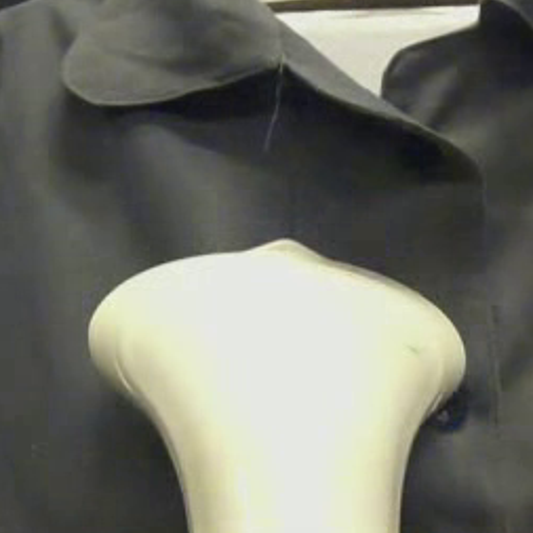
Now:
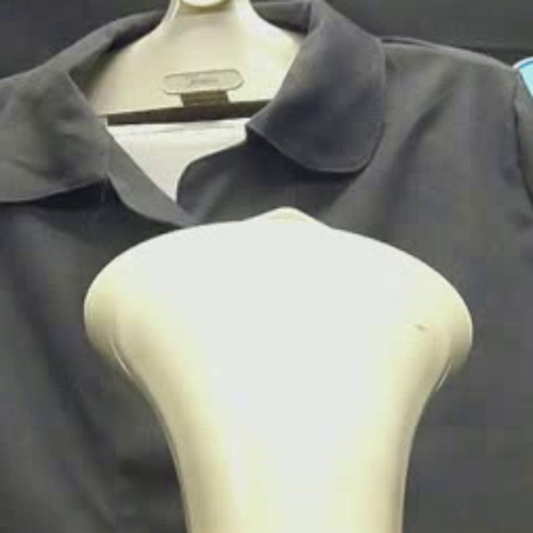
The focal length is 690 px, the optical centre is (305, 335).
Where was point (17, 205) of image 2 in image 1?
[137, 111]
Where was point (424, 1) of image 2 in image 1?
out of view
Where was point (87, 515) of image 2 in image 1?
out of view
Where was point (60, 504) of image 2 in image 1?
out of view
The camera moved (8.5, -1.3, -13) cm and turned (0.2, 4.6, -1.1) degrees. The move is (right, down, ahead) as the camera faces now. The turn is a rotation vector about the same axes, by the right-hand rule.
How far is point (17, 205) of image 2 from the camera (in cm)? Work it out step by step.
In image 1: (137, 111)
Lens distortion: too large to triangulate
Depth by eye ≈ 37.3 cm
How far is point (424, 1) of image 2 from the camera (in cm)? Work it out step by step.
In image 1: out of view, so can't triangulate
Depth by eye ≈ 111.1 cm
